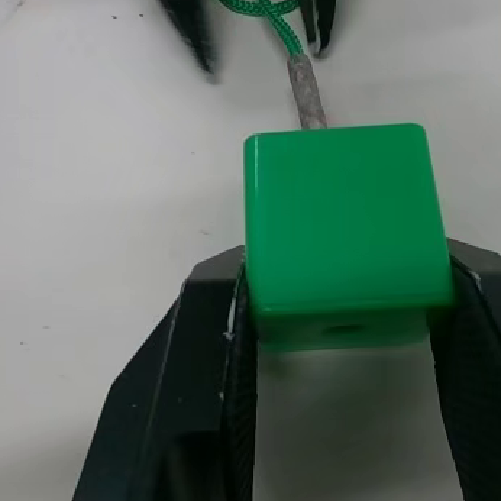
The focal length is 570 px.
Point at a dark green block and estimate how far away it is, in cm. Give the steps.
Pixel: (346, 223)
Edges: (246, 244), (443, 231)
Span in the image = √((443 − 246)² + (244 − 231)²) = 197 px
True span ≈ 2.7 cm
Depth = focal length × true span ÷ span in the image = 570 × 2.7 ÷ 197 = 7.8 cm
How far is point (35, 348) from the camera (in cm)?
10.1
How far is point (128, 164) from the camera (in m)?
0.114
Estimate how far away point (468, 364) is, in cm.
7.3
